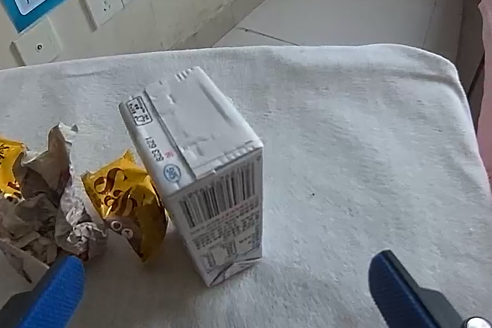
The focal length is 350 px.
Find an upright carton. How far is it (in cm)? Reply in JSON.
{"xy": [206, 185], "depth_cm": 11.3}
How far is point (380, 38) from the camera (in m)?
1.035
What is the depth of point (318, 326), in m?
0.176
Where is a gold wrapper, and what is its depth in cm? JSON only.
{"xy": [126, 208], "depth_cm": 20.5}
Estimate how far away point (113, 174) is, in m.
0.214
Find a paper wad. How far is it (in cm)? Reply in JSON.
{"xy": [40, 208], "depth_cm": 19.1}
